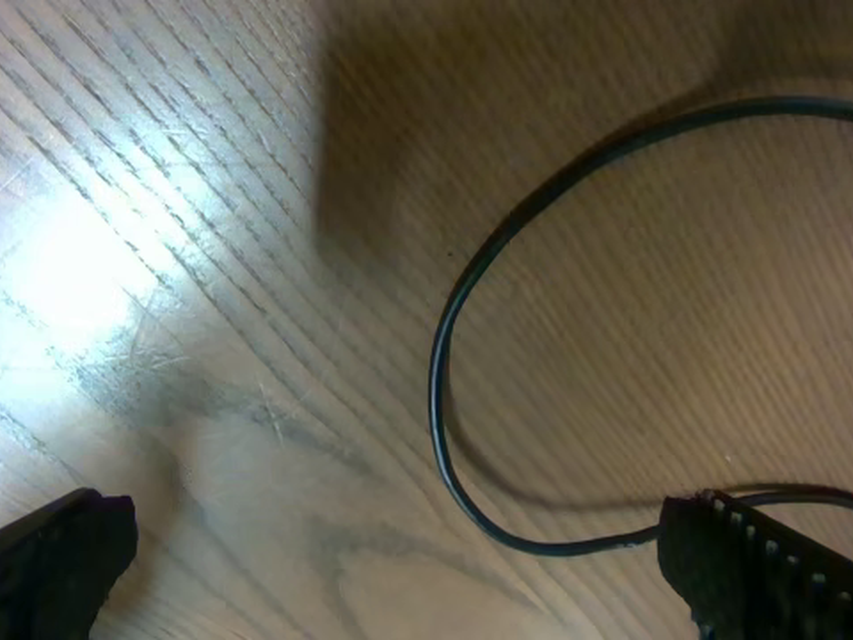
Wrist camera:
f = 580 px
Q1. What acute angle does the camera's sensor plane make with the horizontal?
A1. 27 deg

